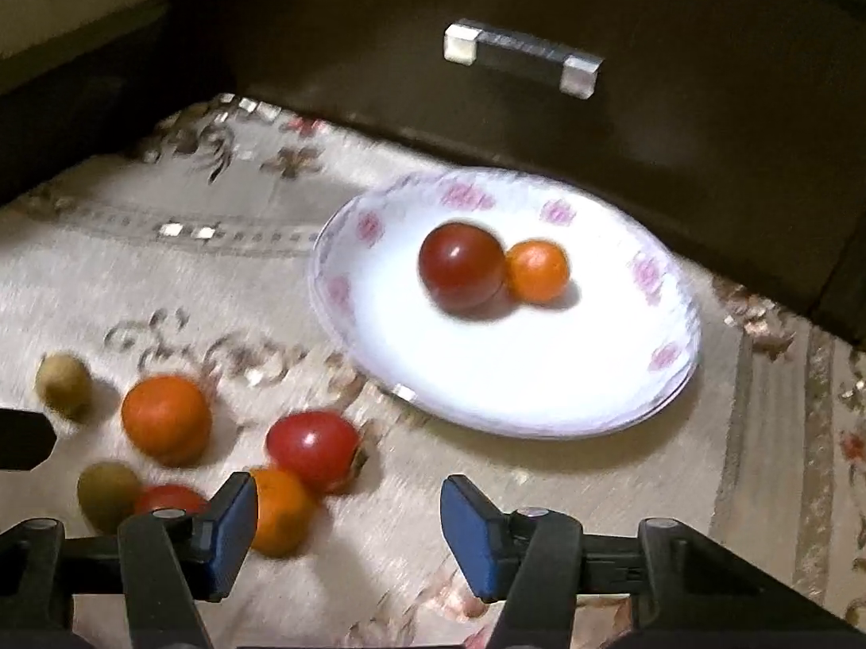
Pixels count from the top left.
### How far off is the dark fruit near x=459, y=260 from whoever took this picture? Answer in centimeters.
25.2 centimeters or so.

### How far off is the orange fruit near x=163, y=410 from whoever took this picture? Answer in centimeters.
20.4 centimeters or so.

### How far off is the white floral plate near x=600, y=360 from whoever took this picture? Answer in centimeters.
25.1 centimeters or so.

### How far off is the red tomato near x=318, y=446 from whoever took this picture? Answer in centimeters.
20.0 centimeters or so.

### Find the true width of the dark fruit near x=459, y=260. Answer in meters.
Something like 0.039 meters.

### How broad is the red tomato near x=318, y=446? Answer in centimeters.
About 3.3 centimeters across.

